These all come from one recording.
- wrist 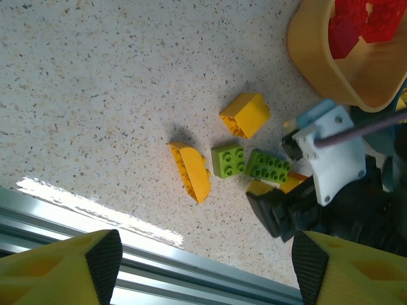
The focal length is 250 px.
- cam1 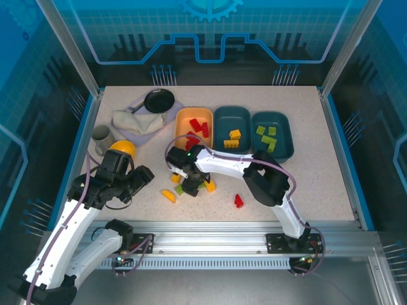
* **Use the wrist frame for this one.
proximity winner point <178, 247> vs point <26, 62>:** Point <26, 62>.
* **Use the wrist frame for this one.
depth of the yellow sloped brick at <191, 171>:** 24.1 cm.
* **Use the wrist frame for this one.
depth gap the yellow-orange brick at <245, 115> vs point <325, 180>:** 4.9 cm.
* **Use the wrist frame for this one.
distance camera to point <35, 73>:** 19.5 cm.
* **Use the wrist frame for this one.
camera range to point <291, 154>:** 21.9 cm.
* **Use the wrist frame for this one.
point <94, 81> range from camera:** 21.4 cm.
